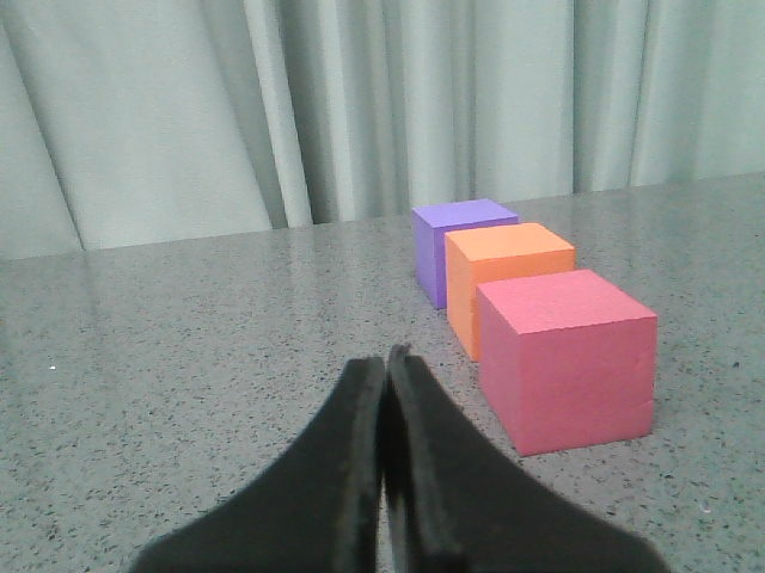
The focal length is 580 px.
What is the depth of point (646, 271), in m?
0.433
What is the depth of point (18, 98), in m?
0.555
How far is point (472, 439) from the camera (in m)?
0.082
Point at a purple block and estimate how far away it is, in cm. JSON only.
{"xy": [434, 220], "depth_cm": 40.3}
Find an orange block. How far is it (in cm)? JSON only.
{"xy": [508, 251], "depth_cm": 32.1}
